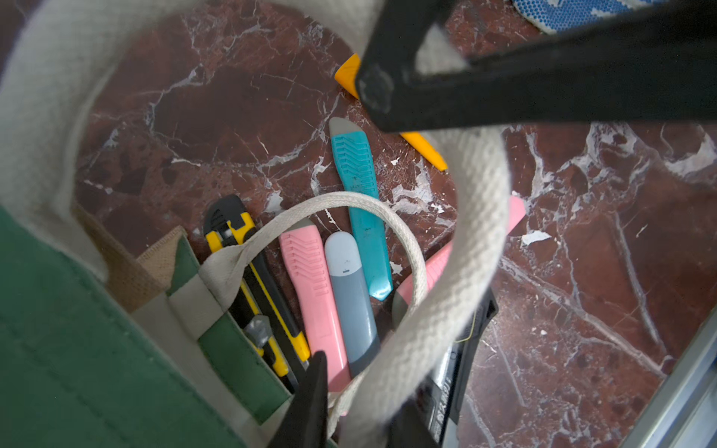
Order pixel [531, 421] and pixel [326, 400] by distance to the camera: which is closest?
Comparing pixel [531, 421] and pixel [326, 400], the smaller distance from the camera belongs to pixel [326, 400].

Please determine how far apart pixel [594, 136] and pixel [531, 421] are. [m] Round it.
The actual distance between pixel [594, 136] and pixel [531, 421] is close to 0.26 m.

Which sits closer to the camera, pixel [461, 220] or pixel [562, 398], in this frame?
Comparing pixel [461, 220] and pixel [562, 398], the smaller distance from the camera belongs to pixel [461, 220].

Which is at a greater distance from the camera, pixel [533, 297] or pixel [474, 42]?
Looking at pixel [533, 297] and pixel [474, 42], the one further back is pixel [474, 42].

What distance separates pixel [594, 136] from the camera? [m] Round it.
The estimated depth of pixel [594, 136] from the camera is 0.26 m.

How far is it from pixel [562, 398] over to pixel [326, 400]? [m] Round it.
The actual distance between pixel [562, 398] and pixel [326, 400] is close to 0.23 m.

